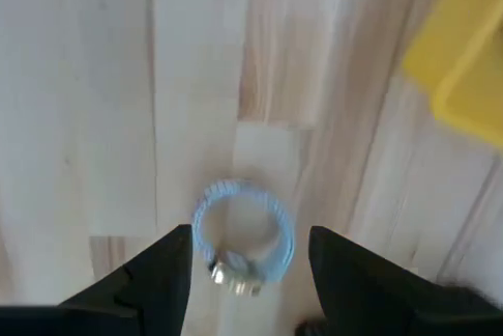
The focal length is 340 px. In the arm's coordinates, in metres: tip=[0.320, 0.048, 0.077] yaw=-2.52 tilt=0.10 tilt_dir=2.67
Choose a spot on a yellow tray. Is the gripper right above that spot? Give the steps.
Yellow tray: pixel (484, 80)
Spot straight below the gripper: (231, 148)
Gap right in the picture ≈ 0.130 m
Gap up in the picture ≈ 0.037 m
Picture right, in the arm's axes = (cos(yaw), sin(yaw)) = (cos(-2.52), sin(-2.52)) = (-0.813, -0.582)
Picture up, in the arm's axes = (-sin(yaw), cos(yaw)) = (0.582, -0.813)
Move = gap right × picture right + gap up × picture up = 0.130 × (-0.813, -0.582) + 0.037 × (0.582, -0.813) = (-0.084, -0.106) m
Goal = tip + move = (0.320, 0.048) + (-0.084, -0.106) = (0.236, -0.058) m
Length of the move = √((-0.084)² + (-0.106)²) = 0.135 m
Lined up (within 0.02 m)? 0.135 ≥ 0.02, so no
